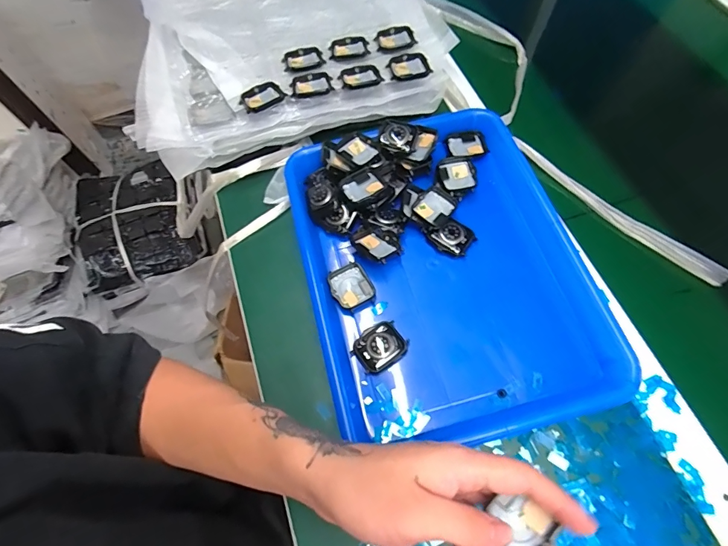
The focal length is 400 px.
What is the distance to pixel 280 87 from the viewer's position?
445 mm

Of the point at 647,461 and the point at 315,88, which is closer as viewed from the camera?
the point at 647,461

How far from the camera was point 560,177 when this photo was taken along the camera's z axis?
0.433 m

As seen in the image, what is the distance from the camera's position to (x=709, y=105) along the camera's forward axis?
84.6cm

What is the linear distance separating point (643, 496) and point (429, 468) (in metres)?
0.212

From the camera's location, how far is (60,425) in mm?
245

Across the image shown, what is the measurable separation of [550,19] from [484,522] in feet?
3.341

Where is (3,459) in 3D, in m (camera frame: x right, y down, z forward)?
(-0.183, 0.095, 0.201)

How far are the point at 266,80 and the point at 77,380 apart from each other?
35.0 centimetres

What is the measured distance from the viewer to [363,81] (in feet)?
1.471

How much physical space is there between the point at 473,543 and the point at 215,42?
53.5 centimetres

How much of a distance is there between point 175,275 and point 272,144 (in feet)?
2.316

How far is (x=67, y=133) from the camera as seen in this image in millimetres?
1206

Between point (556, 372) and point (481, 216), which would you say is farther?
point (481, 216)

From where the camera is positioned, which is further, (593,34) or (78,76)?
(78,76)

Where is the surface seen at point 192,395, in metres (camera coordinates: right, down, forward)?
(-0.130, 0.093, 0.301)

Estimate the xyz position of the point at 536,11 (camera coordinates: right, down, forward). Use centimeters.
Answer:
(37.0, -56.1, 84.9)

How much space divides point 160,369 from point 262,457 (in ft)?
0.427

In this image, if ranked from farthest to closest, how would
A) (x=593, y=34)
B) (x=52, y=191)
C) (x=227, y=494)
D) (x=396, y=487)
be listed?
(x=52, y=191), (x=593, y=34), (x=227, y=494), (x=396, y=487)

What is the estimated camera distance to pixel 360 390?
35.1cm

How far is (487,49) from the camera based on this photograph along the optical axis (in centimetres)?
54.2

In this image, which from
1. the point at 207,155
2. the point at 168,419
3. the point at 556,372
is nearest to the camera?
the point at 168,419

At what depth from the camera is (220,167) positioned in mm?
453
